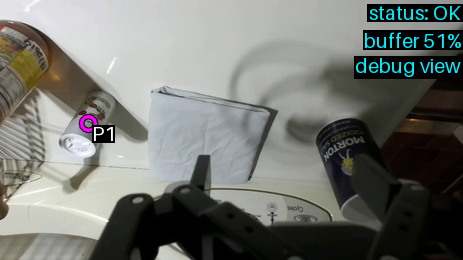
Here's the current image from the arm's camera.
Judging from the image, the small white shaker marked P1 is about 9.4 centimetres long.
